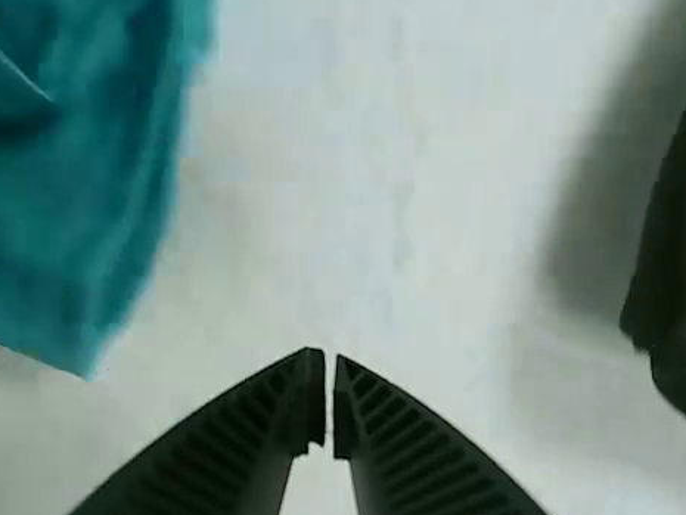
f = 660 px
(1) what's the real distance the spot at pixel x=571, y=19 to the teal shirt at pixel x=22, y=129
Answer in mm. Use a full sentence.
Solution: Taking depth into account, the spot at pixel x=571, y=19 and the teal shirt at pixel x=22, y=129 are 160 millimeters apart.
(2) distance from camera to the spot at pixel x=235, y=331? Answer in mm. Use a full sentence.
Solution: Seen from the camera, the spot at pixel x=235, y=331 lies at a depth of 192 millimeters.
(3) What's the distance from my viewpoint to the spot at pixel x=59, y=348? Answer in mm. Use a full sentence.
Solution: The estimated depth of the spot at pixel x=59, y=348 from the camera is 180 millimeters.
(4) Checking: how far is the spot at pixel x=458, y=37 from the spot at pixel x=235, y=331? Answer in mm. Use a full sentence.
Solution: The distance of the spot at pixel x=458, y=37 from the spot at pixel x=235, y=331 is about 108 millimeters.
